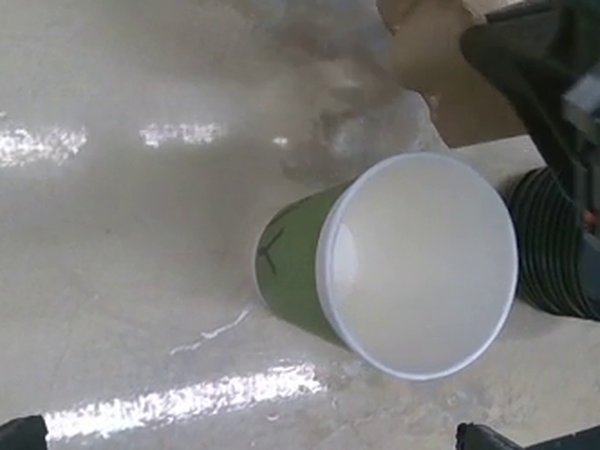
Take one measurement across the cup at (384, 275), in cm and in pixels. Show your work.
Real size: about 8.4 cm
Endpoints: (347, 348), (446, 157)
Size in pixels = sqrt((446 - 347)^2 + (348 - 157)^2) = 215 px
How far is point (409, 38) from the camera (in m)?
0.289
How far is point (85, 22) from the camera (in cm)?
31.5
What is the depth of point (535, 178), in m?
0.398
